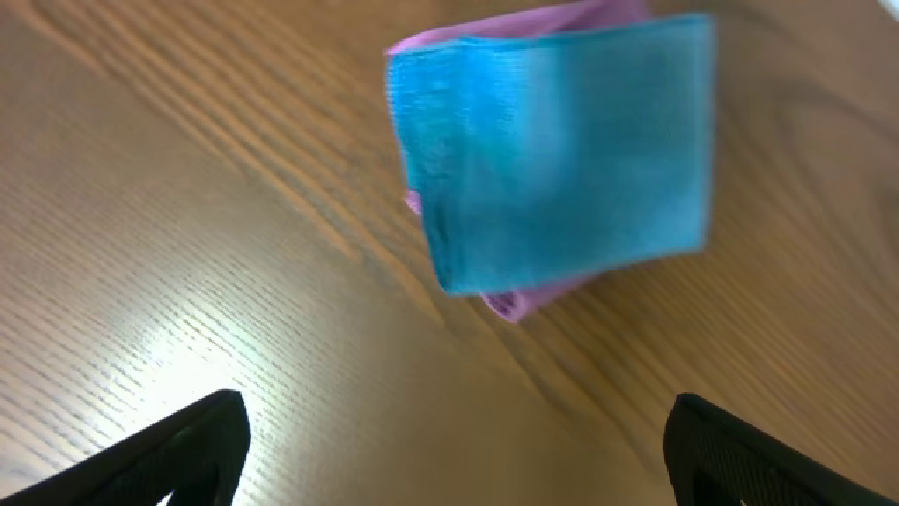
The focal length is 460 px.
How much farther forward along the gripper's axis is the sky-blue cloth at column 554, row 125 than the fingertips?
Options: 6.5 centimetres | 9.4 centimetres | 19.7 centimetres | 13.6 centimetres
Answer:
13.6 centimetres
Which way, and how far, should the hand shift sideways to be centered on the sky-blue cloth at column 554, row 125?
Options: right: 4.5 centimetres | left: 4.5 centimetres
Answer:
right: 4.5 centimetres
